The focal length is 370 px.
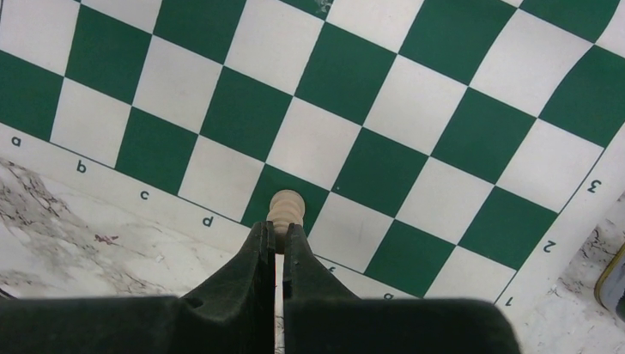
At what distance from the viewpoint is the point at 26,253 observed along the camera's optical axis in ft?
0.703

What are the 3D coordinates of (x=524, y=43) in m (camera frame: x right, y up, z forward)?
(0.096, 0.060, 0.173)

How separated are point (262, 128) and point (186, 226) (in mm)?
70

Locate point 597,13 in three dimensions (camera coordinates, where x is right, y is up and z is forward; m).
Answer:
(0.124, 0.071, 0.168)

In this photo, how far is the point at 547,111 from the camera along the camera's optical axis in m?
0.181

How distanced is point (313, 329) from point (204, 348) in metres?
0.019

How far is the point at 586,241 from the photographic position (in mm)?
201

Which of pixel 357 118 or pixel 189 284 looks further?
pixel 189 284

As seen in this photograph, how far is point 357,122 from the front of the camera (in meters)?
0.185

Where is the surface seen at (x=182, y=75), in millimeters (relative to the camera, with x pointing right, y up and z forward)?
(-64, 50, 181)

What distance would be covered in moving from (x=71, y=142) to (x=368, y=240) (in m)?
0.168

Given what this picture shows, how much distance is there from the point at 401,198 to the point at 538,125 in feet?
0.241

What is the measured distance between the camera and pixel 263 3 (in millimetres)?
171

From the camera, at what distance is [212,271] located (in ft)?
0.700

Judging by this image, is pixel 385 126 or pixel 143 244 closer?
pixel 385 126

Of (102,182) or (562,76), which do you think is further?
(102,182)

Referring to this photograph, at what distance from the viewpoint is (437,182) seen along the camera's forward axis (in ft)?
0.631

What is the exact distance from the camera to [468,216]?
0.647 ft

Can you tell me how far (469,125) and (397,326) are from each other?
0.559 ft

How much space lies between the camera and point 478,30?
172 millimetres
